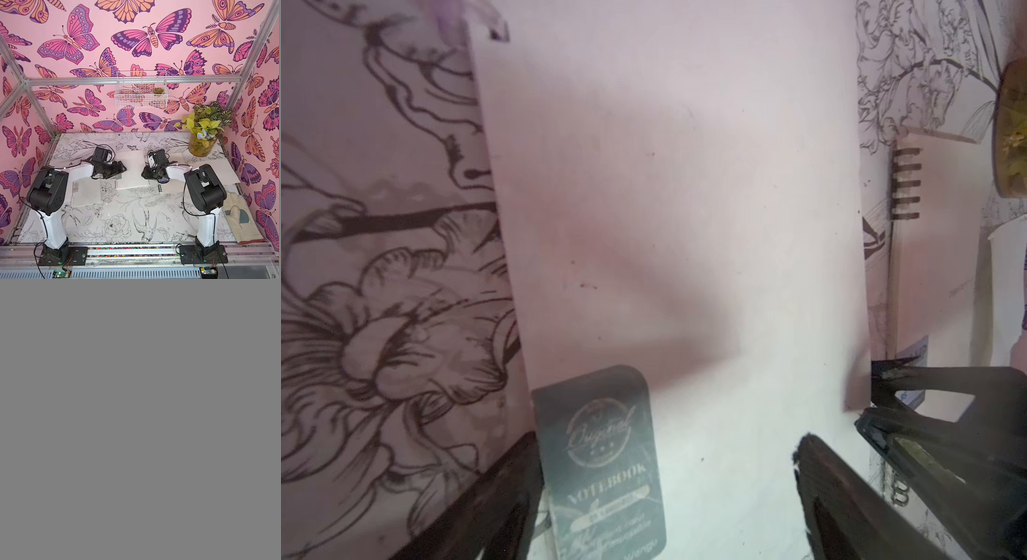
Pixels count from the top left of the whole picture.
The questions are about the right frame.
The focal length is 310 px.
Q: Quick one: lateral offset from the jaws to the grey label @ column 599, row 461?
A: For the grey label @ column 599, row 461: 0.024 m to the left.
